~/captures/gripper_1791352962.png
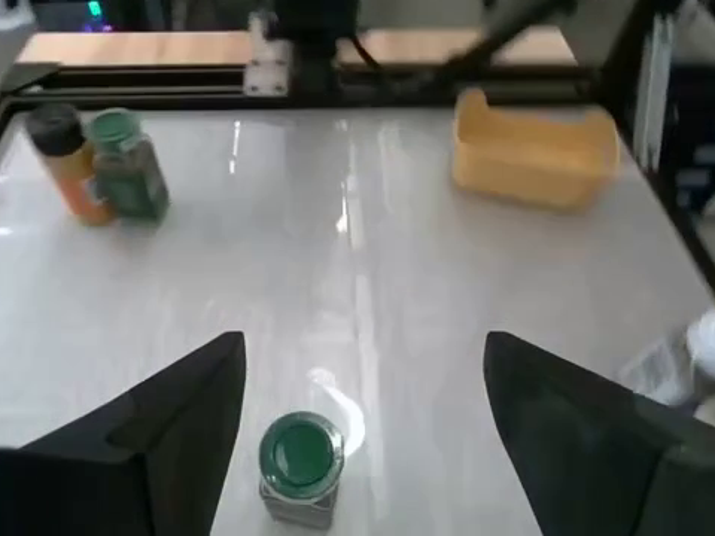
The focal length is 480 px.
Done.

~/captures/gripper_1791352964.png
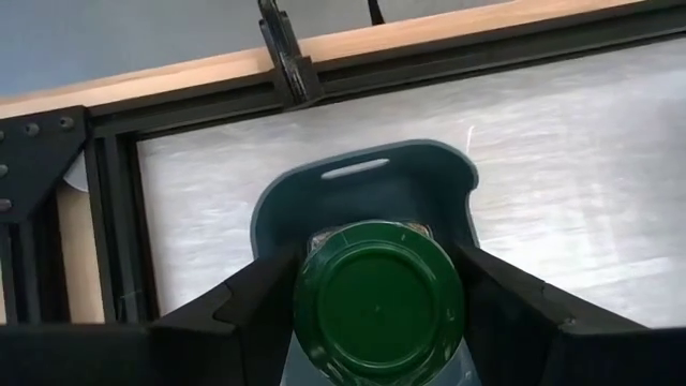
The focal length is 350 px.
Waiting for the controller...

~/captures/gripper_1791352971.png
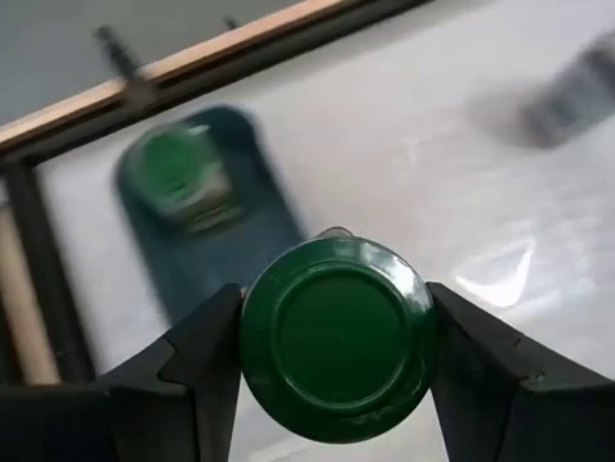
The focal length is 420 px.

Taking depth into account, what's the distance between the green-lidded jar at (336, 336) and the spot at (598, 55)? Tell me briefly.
About 258 millimetres, straight-line.

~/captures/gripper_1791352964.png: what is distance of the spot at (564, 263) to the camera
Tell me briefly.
207 millimetres.

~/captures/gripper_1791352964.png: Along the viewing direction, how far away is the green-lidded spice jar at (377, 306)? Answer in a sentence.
The green-lidded spice jar at (377, 306) sits about 82 millimetres away.

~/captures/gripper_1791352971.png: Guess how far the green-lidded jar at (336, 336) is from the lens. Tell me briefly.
About 86 millimetres.

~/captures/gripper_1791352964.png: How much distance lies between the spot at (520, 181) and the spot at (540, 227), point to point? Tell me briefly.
Best guess: 30 millimetres.

